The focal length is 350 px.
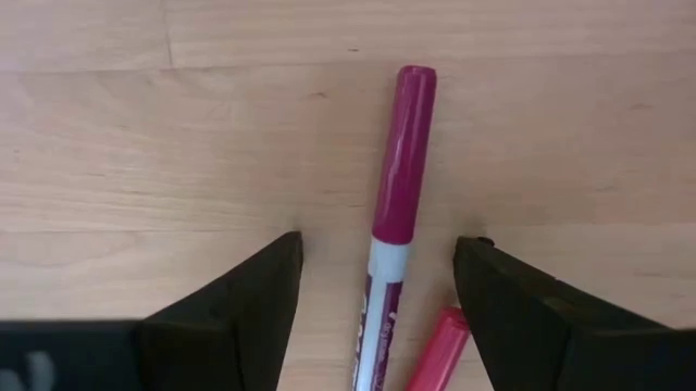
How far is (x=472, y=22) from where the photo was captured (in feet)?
0.277

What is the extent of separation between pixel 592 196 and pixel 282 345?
0.089m

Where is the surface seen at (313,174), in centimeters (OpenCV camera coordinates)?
(-0.9, -0.5, 9.3)

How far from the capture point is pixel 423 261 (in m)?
0.096

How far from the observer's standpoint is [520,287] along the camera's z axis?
0.235 feet

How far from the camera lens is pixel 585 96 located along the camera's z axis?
0.087 meters

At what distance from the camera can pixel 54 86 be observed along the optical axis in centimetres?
9.0

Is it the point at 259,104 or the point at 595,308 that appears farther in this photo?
the point at 259,104

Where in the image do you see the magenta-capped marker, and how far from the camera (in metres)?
(397, 185), 0.086 metres

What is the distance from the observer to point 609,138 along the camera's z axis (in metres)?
0.089

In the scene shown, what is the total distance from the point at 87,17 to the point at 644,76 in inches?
5.45

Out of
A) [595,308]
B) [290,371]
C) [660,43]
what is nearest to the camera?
[595,308]

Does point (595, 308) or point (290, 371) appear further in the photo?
point (290, 371)

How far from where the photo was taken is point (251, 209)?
0.315 ft

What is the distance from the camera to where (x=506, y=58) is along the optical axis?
0.282ft

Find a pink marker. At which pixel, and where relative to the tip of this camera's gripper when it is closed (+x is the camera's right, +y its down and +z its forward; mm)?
(435, 351), offset (15, 26, -10)

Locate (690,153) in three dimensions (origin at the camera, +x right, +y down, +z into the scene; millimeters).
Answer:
(88, -10, 90)

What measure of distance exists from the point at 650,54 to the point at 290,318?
11.1 cm

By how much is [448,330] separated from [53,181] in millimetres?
116
